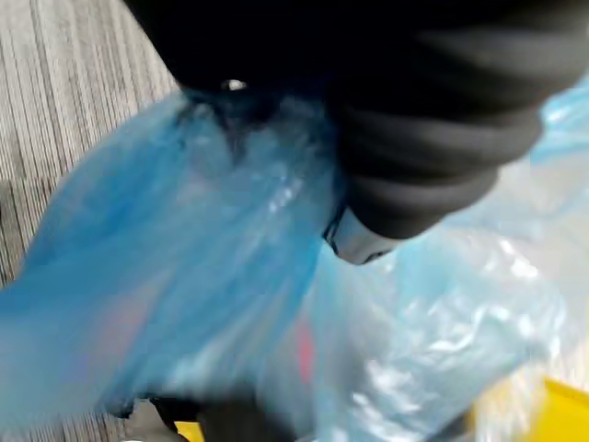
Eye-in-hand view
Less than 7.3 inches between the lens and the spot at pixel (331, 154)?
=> yep
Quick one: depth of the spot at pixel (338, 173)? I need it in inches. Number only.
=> 3.4
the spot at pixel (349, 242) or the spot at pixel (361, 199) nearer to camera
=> spot at pixel (361, 199)
